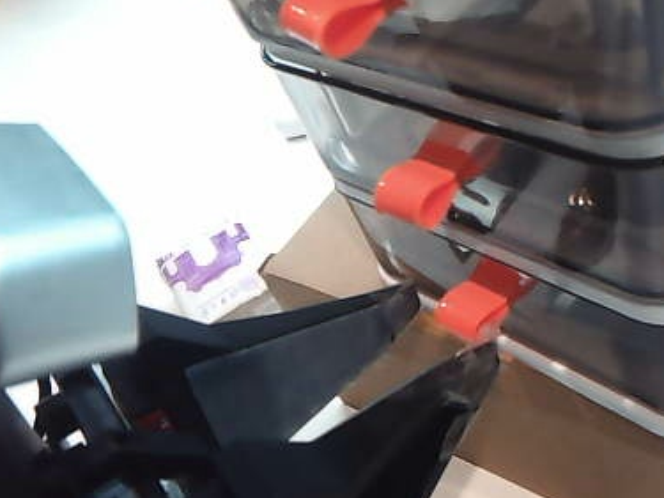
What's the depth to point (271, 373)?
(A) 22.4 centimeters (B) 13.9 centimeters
(A)
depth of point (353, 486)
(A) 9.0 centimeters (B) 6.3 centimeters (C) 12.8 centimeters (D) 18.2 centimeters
(D)
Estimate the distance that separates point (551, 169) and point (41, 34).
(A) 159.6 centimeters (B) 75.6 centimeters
(B)
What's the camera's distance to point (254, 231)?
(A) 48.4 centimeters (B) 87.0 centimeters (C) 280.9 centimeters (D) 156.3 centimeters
(A)
